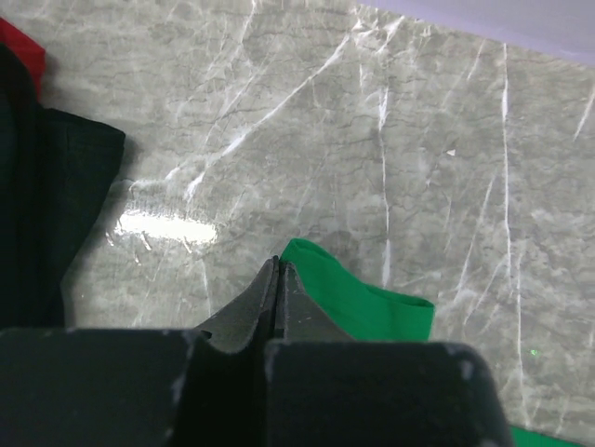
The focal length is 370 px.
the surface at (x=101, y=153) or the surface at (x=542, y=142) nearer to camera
The surface at (x=101, y=153)
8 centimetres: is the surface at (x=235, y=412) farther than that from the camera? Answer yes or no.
No
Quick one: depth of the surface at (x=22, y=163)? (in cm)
Roughly 18.3 centimetres
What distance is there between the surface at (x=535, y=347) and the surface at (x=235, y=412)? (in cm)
Roughly 29.8 centimetres
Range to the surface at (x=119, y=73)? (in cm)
Roughly 23.4 centimetres
